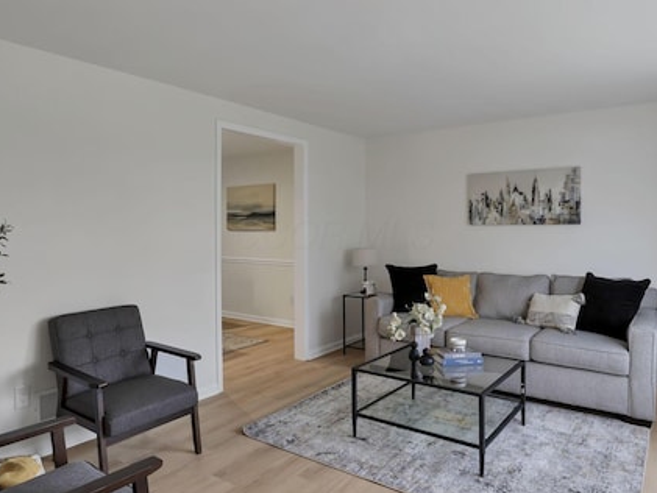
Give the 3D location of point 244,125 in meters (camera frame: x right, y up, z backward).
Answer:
(-0.71, 1.03, -4.08)

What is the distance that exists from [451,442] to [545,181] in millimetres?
2769

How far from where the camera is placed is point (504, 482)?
2.54 metres

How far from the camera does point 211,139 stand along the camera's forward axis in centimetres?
381

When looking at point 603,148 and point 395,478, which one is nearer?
point 395,478

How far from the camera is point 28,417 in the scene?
282 cm

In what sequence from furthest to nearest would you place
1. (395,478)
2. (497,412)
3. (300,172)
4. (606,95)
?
1. (300,172)
2. (606,95)
3. (497,412)
4. (395,478)

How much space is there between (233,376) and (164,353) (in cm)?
117

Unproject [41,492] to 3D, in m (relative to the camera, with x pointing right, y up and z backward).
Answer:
(-0.98, -0.84, -1.69)

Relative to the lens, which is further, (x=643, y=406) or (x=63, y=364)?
(x=643, y=406)

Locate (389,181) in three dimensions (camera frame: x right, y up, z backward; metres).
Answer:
(0.70, 0.74, -5.48)

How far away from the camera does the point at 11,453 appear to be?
2.77 metres

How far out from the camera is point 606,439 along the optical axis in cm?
303

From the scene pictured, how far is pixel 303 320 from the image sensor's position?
4862mm

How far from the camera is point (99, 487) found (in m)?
1.50

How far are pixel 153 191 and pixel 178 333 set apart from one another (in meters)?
1.06

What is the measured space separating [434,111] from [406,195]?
1.24 m

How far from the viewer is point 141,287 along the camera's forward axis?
11.1 ft

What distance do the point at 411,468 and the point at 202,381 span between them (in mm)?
1819

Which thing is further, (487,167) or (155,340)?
(487,167)

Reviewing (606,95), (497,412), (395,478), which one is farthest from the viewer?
(606,95)

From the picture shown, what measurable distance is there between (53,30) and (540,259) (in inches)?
165

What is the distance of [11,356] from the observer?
2.74 metres
